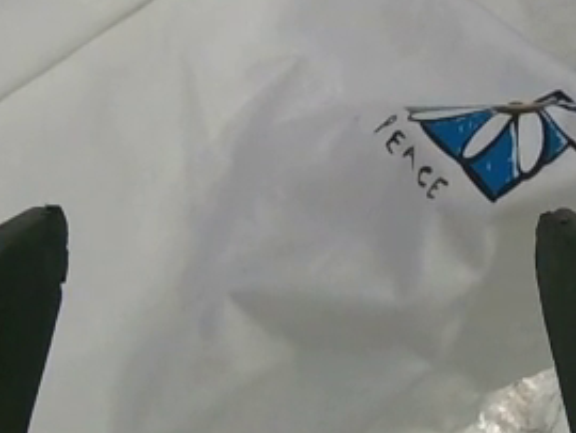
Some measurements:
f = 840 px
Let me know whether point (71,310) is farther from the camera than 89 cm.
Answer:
No.
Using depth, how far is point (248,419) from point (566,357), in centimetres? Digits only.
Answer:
23
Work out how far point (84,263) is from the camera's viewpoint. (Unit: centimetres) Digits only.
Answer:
38
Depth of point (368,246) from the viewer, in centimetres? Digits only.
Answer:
31
